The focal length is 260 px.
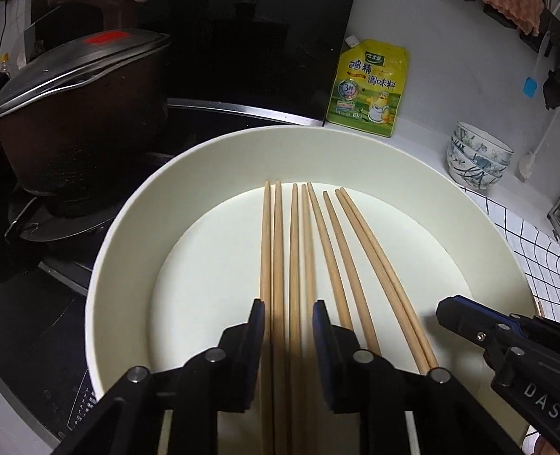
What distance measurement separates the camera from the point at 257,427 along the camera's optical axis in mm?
107

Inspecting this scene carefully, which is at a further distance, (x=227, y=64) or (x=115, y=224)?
(x=227, y=64)

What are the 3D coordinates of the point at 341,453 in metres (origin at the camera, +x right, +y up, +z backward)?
(0.033, -0.125, -0.099)

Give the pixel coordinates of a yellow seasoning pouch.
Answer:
(369, 86)

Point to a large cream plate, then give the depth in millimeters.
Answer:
[129, 280], 128 millimeters

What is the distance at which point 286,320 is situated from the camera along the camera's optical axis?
0.153 metres

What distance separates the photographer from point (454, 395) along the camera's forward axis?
50 mm

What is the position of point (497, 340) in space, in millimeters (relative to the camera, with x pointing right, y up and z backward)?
(100, -50, -78)

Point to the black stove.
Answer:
(30,317)

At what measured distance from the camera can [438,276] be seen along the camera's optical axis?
197mm

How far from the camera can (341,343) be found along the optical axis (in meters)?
0.086

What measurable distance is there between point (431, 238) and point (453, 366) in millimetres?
128

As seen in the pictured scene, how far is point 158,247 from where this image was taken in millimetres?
162

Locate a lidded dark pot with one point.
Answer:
(79,112)

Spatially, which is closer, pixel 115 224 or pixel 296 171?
pixel 115 224

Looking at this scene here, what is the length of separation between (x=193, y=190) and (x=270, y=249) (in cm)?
7.3

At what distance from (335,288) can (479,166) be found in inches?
13.50

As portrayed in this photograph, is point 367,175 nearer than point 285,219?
No

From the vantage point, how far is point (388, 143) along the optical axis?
0.419 m

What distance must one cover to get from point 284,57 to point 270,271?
1.120 feet

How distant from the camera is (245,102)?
0.412m
